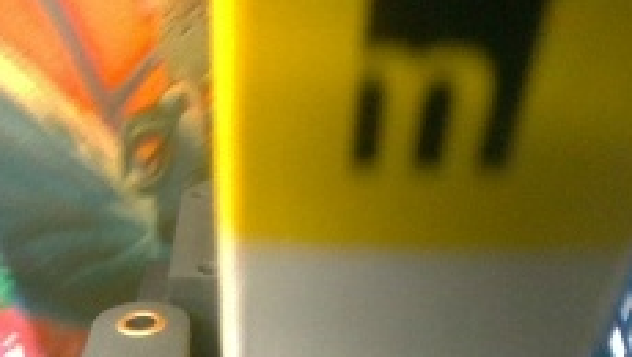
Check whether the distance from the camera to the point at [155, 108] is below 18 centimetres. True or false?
true
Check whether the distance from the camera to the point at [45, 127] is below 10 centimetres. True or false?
true
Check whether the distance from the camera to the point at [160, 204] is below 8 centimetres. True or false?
false
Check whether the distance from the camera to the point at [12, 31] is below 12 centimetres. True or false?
true
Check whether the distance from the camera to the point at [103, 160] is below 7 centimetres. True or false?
false
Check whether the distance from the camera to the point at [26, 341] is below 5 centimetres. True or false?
false
